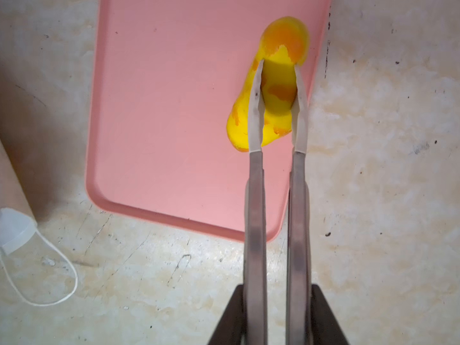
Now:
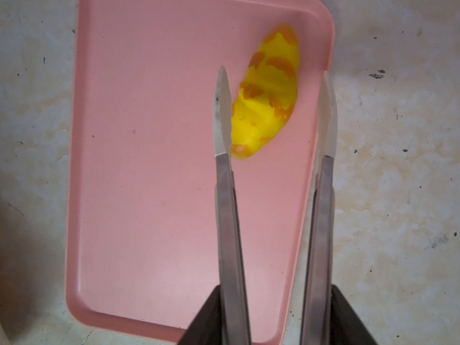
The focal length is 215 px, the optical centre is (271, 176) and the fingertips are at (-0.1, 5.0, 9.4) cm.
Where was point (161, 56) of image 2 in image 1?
out of view
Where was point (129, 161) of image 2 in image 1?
[149, 59]
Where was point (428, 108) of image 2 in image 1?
[419, 25]
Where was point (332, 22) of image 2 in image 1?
out of view
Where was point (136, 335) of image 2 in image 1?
[150, 222]
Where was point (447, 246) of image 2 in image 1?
[428, 153]
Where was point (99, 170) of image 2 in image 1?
[121, 66]
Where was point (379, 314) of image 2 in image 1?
[366, 212]
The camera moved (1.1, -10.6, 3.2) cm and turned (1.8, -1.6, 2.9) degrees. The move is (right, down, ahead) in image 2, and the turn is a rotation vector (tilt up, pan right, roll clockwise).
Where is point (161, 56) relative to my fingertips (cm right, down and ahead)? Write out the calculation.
In image 1: out of view, so can't triangulate
Estimated depth ≈ 23.4 cm
Right of the camera ≈ -12.0 cm
Down from the camera ≈ -12.3 cm
From the fingertips = (right, down, depth) - fingertips = (-12.0, -12.3, 23.4) - (-0.1, 5.0, 9.4) = (-11.9, -17.3, 14.0) cm
Between the fingers? no
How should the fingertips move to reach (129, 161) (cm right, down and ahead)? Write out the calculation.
In image 1: (149, 59)
Lens distortion: small, but non-square pixels can throw off triangulation
Estimated depth ≈ 24.7 cm
Right of the camera = (x - centre x) * depth / focal length = (129 - 271) * 24.7 / 215 = -16.3 cm
Down from the camera = (y - centre y) * depth / focal length = (161 - 176) * 24.7 / 215 = -1.7 cm
From the fingertips = (right, down, depth) - fingertips = (-16.3, -1.7, 24.7) - (-0.1, 5.0, 9.4) = (-16.2, -6.7, 15.3) cm
Between the fingers? no
